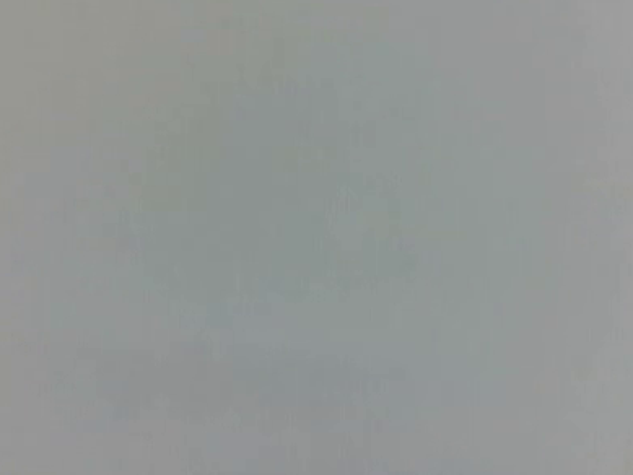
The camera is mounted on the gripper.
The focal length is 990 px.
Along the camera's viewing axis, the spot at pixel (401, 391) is 41.7 cm out.
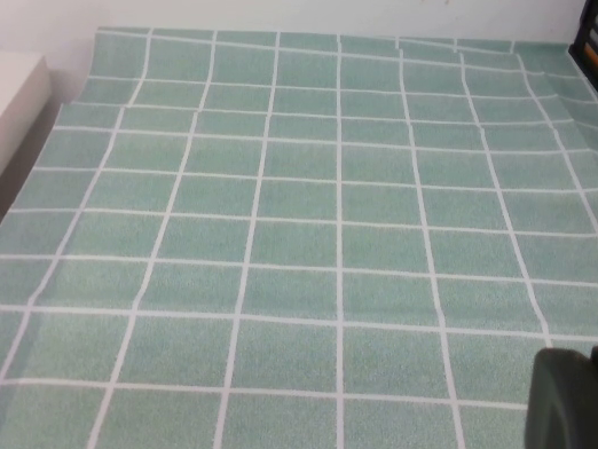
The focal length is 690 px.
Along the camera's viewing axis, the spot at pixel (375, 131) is 52.6 cm out.
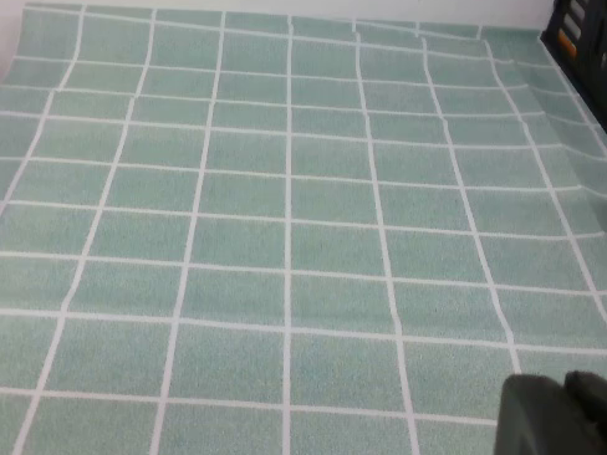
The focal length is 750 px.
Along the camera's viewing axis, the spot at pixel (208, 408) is 32.8 cm out.
